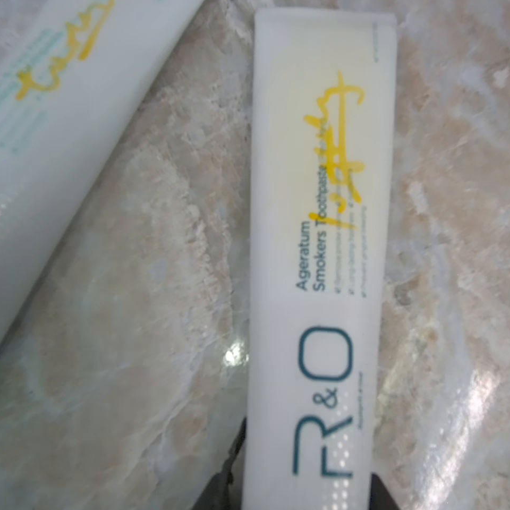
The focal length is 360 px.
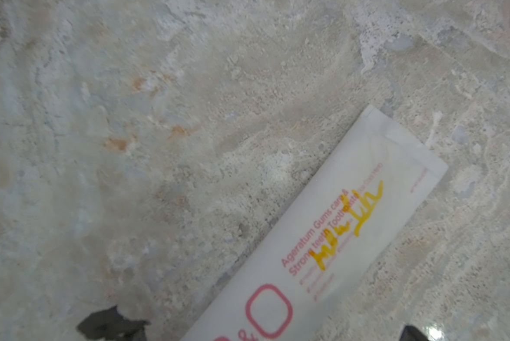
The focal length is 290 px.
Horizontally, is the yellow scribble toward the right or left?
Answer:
right
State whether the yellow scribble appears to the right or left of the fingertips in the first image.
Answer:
left
